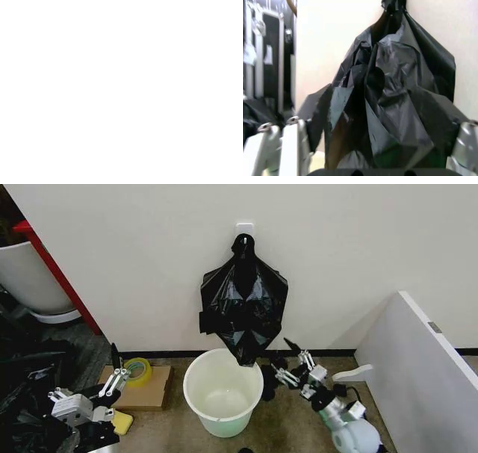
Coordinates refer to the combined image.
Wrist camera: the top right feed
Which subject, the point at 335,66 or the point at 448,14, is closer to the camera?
the point at 448,14

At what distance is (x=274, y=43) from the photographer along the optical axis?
1013mm

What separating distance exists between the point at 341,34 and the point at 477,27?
0.403 meters

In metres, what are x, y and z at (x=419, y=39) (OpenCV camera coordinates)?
(0.144, -0.088, 0.281)

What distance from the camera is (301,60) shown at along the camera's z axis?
676 millimetres

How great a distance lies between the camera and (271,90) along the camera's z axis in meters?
1.033

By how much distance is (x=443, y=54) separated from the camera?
0.252 m

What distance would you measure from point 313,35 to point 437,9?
529mm

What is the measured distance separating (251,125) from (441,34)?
3.216 feet

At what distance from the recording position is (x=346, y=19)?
0.466 metres

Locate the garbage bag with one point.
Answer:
(397, 96)

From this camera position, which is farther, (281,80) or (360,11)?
(281,80)

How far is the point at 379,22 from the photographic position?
1.111 feet

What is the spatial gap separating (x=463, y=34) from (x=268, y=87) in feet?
4.144

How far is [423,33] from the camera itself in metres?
0.279

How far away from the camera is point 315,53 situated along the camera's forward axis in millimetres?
598

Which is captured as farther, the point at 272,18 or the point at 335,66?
the point at 272,18

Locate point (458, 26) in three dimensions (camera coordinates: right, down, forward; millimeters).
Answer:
(222, -105, 263)
